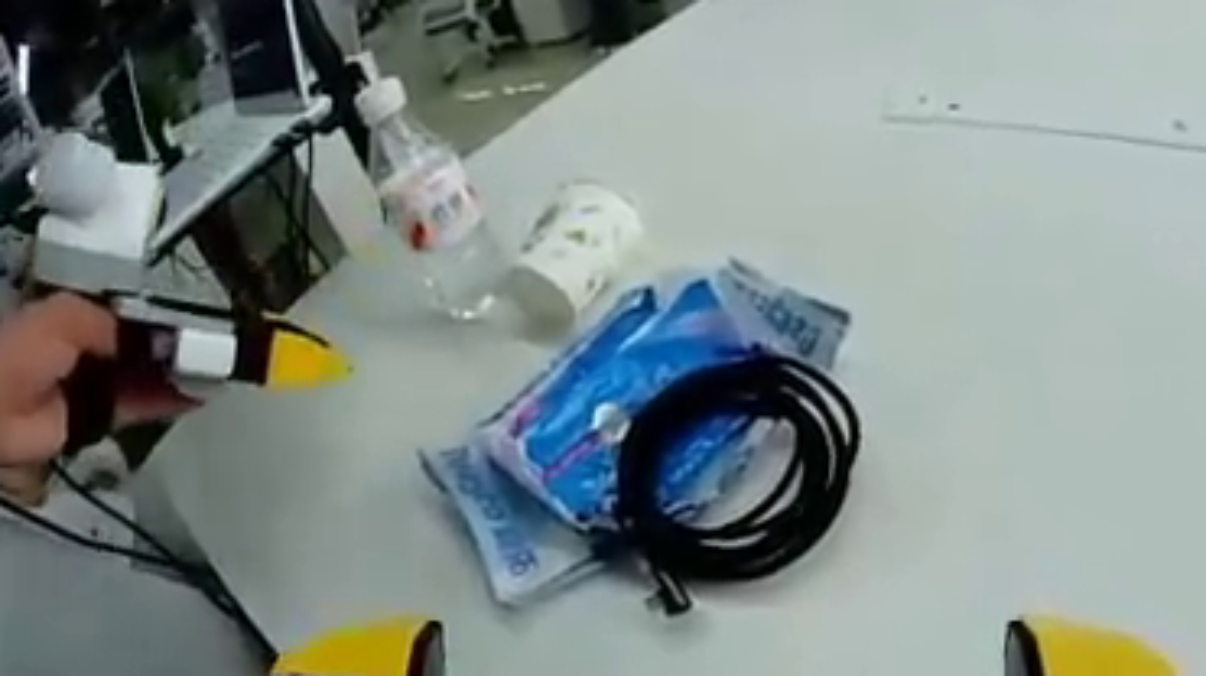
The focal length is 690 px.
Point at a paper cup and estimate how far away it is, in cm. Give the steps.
Position in the image: (589, 229)
Opposite edges: (527, 313), (617, 194)
Size in the image = sqrt((617 - 527)^2 + (313 - 194)^2) = 149 px
Real size: about 9.6 cm
Depth = focal length * real size / size in the image = 690 * 9.6 / 149 = 44.5 cm
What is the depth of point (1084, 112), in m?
0.49
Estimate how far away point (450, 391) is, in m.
0.42
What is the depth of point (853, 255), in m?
0.42
